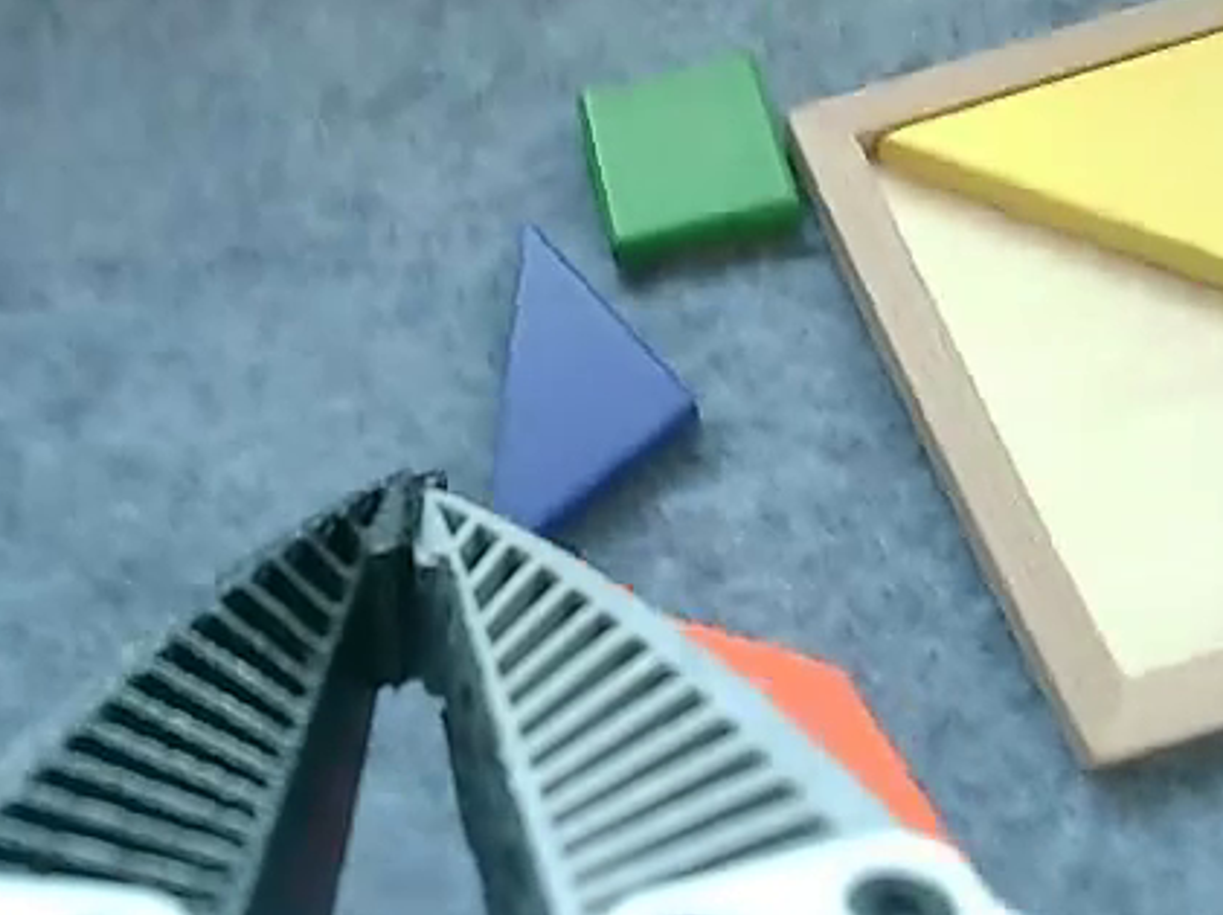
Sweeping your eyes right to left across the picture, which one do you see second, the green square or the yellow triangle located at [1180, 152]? the green square
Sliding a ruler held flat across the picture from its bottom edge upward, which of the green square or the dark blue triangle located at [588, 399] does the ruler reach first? the dark blue triangle
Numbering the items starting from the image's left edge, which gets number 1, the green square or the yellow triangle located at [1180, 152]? the green square
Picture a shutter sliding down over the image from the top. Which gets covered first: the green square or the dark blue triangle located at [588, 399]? the green square
